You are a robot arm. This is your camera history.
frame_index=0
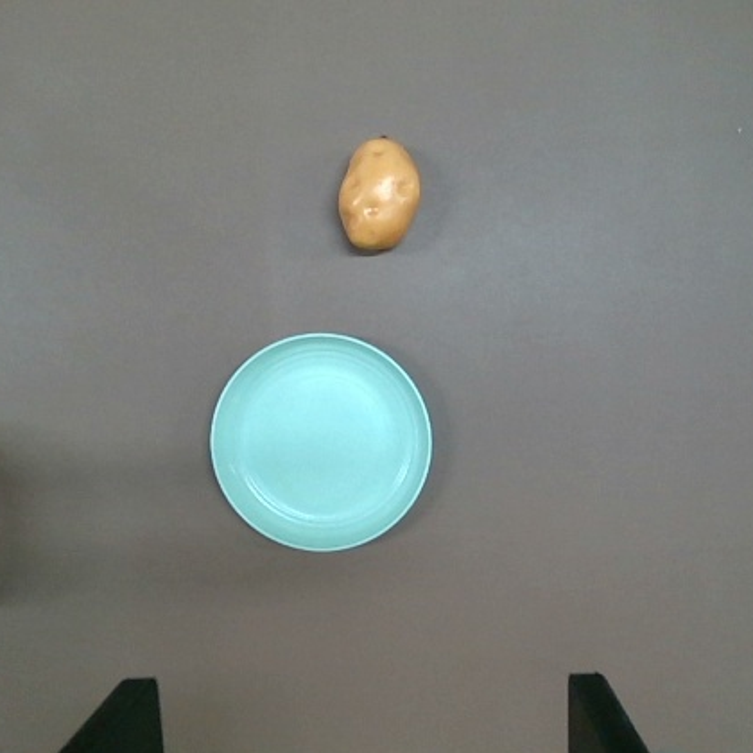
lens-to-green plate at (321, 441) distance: 0.64m
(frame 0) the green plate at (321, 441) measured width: 0.20m
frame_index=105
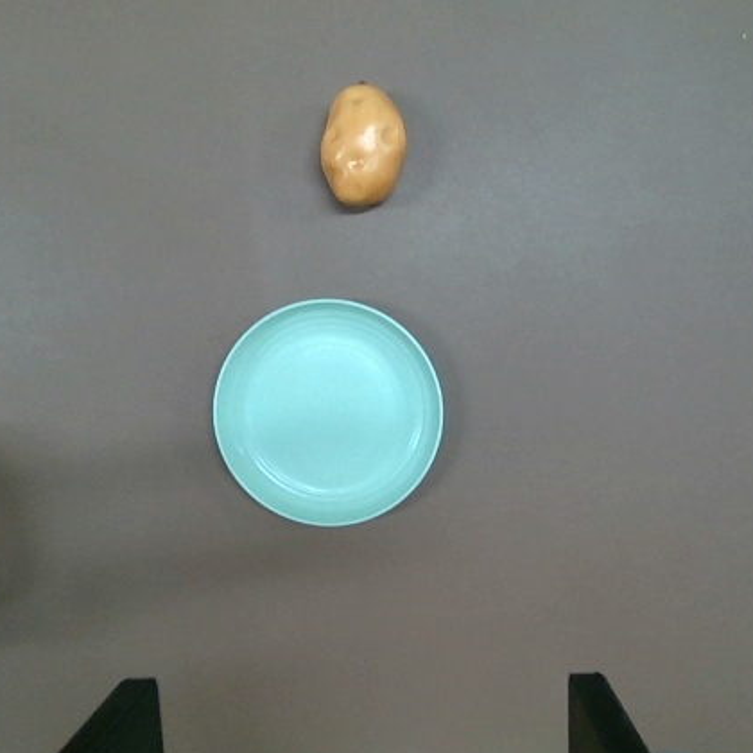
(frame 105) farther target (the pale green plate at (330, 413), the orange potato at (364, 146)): The pale green plate
